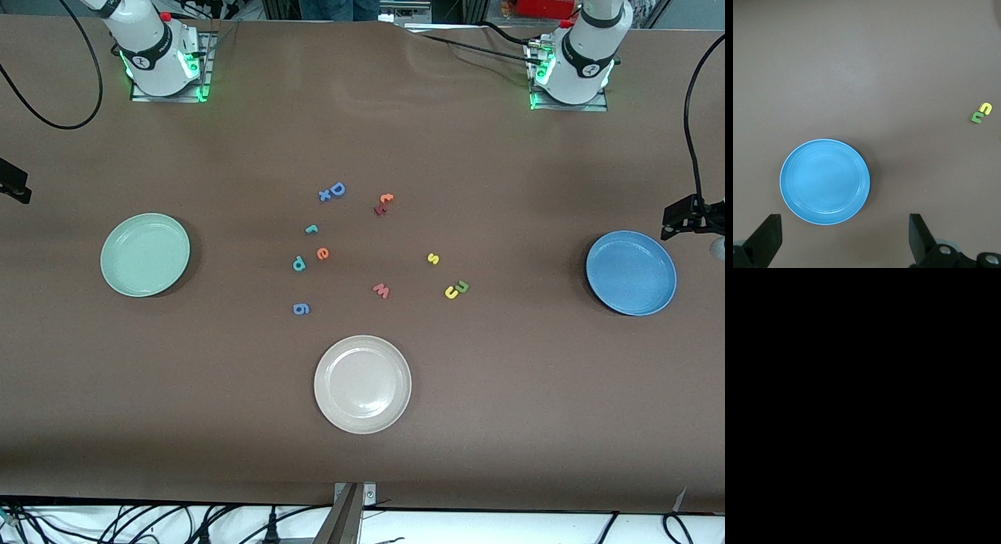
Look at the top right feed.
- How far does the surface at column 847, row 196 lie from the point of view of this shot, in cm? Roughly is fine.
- 49cm
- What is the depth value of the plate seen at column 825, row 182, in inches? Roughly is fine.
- 19in
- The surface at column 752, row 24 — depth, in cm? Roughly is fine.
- 45cm
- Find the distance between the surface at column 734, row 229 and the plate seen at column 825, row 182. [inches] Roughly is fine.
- 10in
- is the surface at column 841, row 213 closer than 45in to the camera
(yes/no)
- yes
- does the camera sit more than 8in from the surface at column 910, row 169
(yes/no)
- yes
